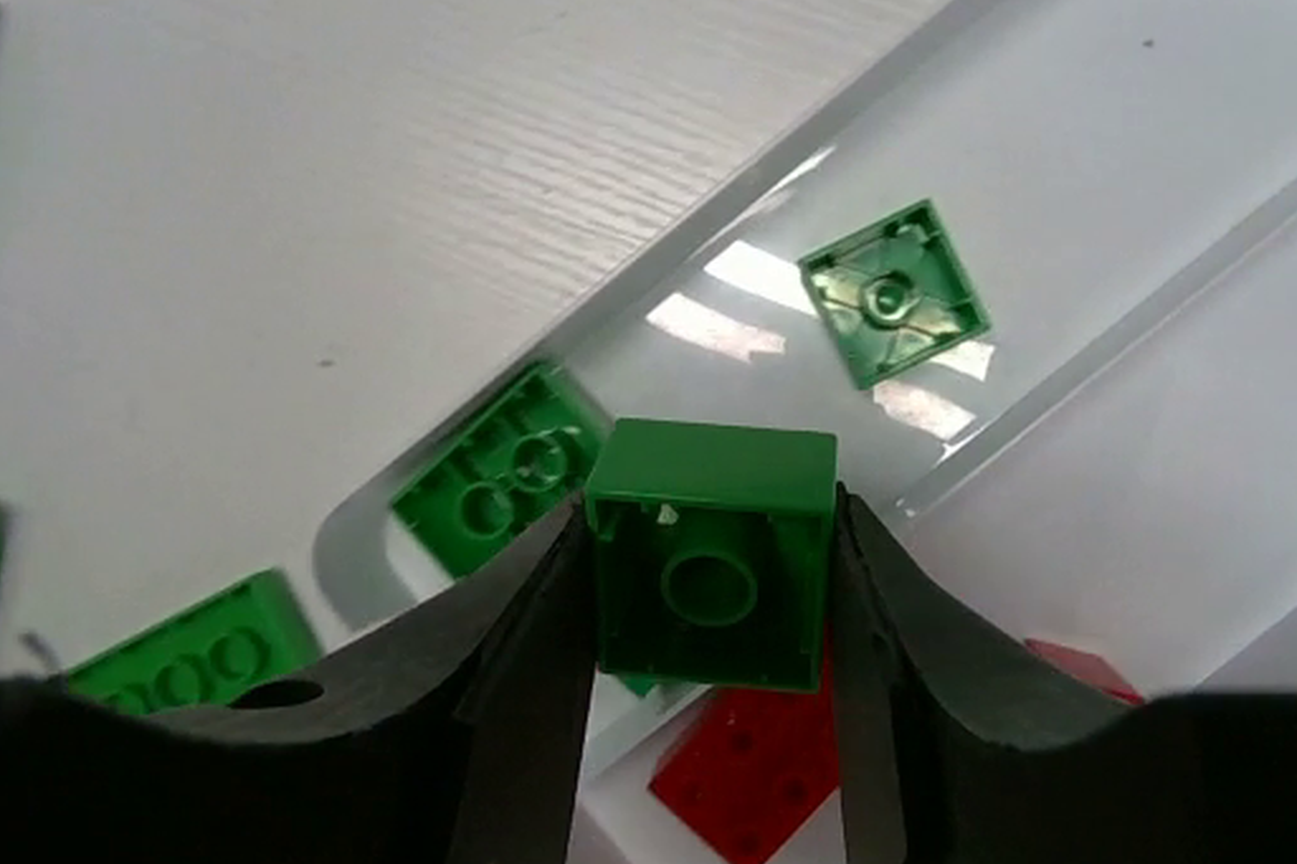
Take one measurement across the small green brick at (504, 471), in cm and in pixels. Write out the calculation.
Actual size ≈ 4.9 cm
Edges: (422, 544), (583, 401)
Apparent size = sqrt((583 - 422)^2 + (544 - 401)^2) = 215 px
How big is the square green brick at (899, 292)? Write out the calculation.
Actual size ≈ 3.1 cm
Edges: (830, 326), (957, 264)
Apparent size = sqrt((957 - 830)^2 + (326 - 264)^2) = 141 px
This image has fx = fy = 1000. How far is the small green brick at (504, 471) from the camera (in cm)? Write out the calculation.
Distance from the camera = focal length * actual size / apparent size = 1000 * 4.9 / 215 = 22.8 cm
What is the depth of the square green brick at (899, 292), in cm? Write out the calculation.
Distance from the camera = focal length * actual size / apparent size = 1000 * 3.1 / 141 = 22.0 cm
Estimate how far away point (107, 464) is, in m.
0.252
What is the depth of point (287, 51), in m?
0.246
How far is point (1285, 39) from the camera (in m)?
0.232
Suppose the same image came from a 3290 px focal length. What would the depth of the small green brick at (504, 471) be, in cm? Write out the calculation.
Distance from the camera = focal length * actual size / apparent size = 3290 * 4.9 / 215 = 75.0 cm
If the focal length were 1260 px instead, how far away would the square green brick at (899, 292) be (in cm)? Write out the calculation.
Distance from the camera = focal length * actual size / apparent size = 1260 * 3.1 / 141 = 27.7 cm
